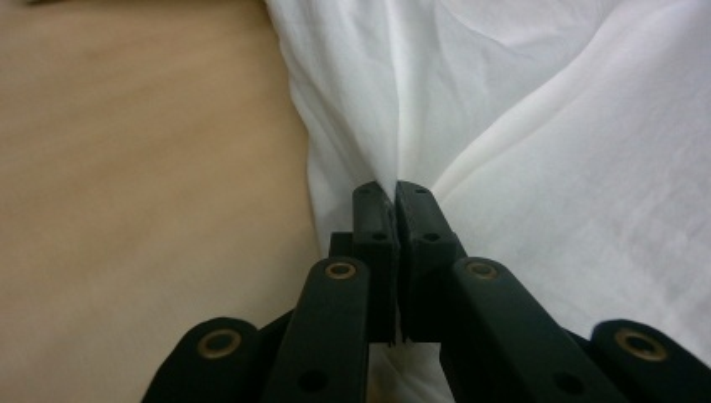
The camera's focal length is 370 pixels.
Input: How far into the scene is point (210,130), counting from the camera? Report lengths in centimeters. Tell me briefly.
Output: 13.7 centimetres or so.
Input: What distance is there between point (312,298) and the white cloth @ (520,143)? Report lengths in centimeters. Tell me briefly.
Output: approx 12.4 centimetres
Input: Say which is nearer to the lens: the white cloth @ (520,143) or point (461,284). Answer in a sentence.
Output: I'd say point (461,284).
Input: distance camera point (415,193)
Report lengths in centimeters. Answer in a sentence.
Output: Its depth is about 9.9 centimetres.
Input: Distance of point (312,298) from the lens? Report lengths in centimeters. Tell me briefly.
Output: Maybe 6.4 centimetres.
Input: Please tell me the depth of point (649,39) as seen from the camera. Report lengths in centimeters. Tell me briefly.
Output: Roughly 19.9 centimetres.
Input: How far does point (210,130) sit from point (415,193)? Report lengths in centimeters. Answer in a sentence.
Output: They're about 8.4 centimetres apart.
